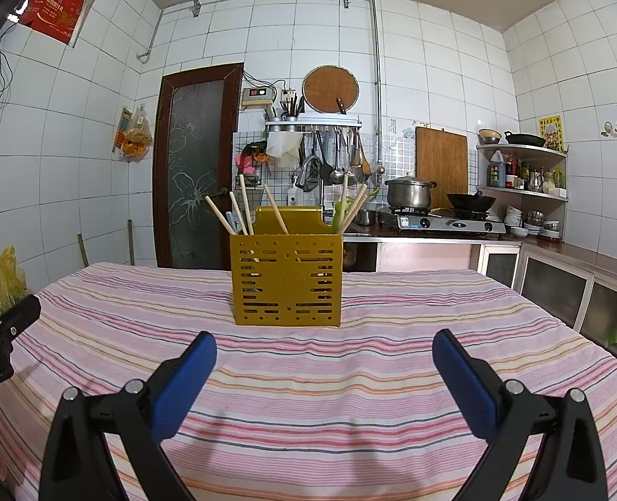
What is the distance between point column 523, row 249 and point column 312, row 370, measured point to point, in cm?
150.7 centimetres
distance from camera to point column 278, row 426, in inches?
7.2 inches
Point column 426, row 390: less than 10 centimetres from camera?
Nope
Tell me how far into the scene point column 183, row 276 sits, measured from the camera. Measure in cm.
55.5 centimetres
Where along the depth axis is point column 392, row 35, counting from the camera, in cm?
142.7 centimetres
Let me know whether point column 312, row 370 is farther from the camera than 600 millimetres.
Nope
